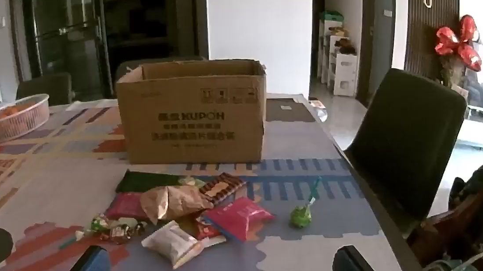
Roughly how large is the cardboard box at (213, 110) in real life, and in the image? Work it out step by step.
Physical span ~ 22.9 cm
Opposite edges: (120, 112), (265, 110)
Span in the image = sqrt((265 - 120)**2 + (112 - 110)**2) = 145 px
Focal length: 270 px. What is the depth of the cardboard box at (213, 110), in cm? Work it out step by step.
Depth = focal length * physical span / span in the image = 270 * 22.9 / 145 = 42.6 cm
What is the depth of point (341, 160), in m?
0.450
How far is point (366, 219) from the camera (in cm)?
31.5
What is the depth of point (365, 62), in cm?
311.3
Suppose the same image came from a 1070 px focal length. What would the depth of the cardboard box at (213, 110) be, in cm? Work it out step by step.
Depth = focal length * physical span / span in the image = 1070 * 22.9 / 145 = 169.0 cm
